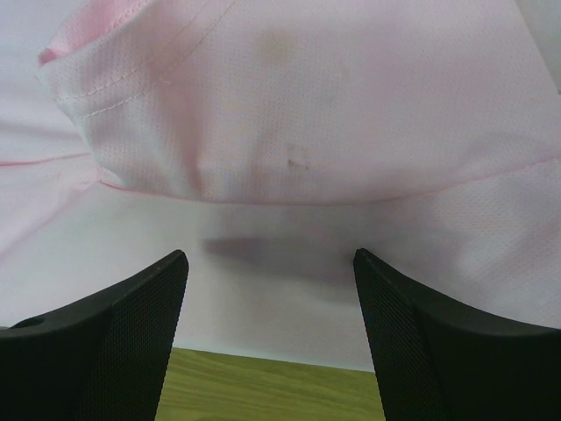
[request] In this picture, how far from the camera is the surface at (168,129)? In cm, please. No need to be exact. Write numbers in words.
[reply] Thirteen centimetres.
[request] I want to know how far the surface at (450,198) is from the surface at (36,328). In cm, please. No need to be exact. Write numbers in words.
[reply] Thirteen centimetres.
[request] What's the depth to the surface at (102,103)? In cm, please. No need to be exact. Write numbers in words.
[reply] Thirteen centimetres.
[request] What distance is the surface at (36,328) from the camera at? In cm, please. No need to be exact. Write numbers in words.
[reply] Seven centimetres.
